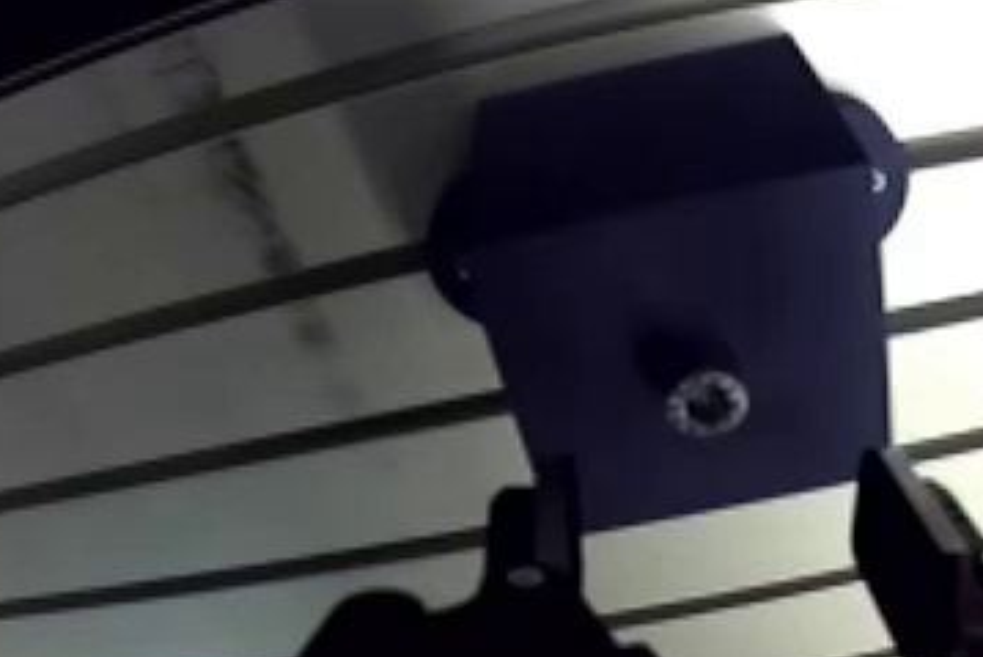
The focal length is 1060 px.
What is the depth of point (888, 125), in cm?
23.8
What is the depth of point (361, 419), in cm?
30.4
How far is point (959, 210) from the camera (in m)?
0.255
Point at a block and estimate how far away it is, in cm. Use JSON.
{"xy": [668, 268], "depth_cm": 18.5}
